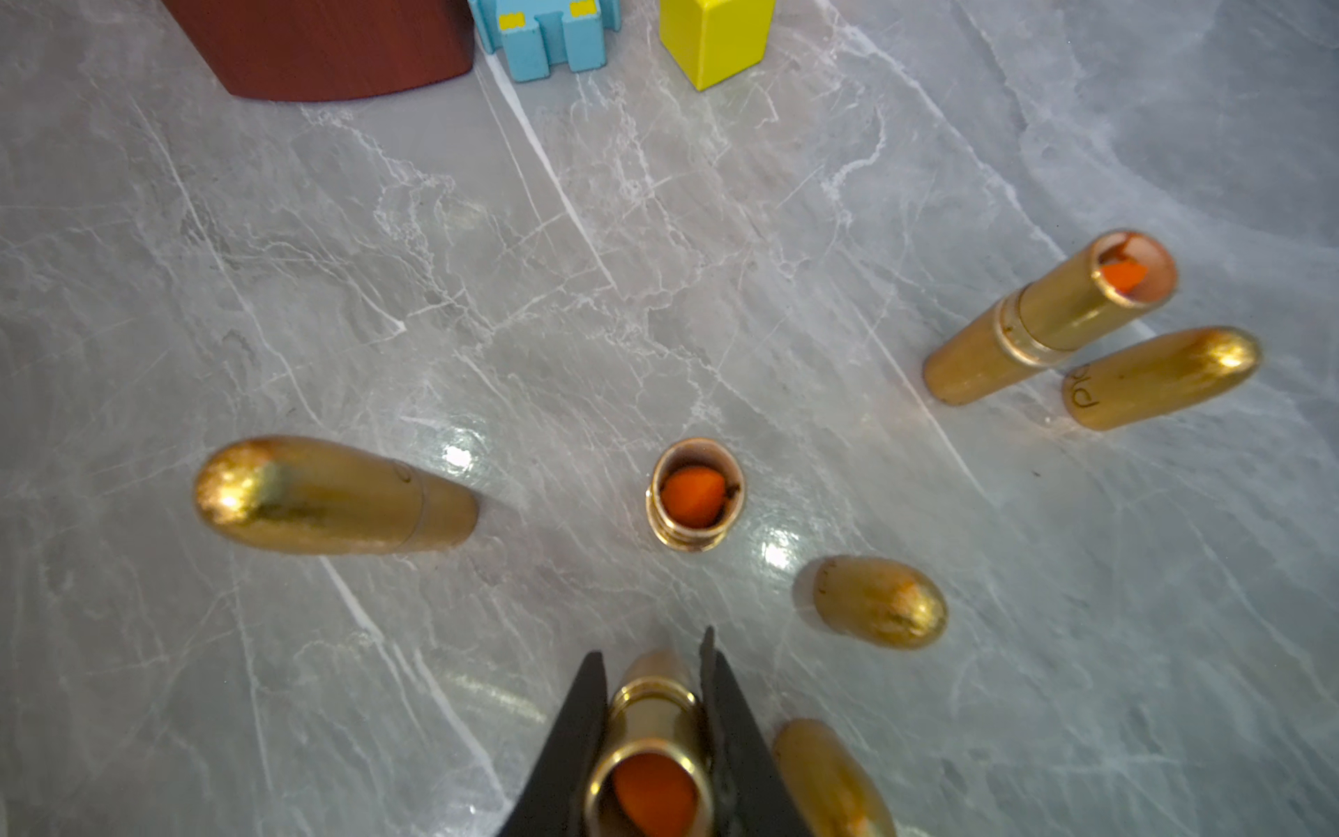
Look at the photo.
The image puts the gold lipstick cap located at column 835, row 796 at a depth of 3.6 inches.
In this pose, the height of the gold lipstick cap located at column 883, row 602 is 1.5 inches.
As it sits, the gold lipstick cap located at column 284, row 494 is 2.9 inches tall.
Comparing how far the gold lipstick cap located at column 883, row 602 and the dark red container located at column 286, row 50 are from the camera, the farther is the dark red container.
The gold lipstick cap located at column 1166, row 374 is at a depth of 4.6 inches.
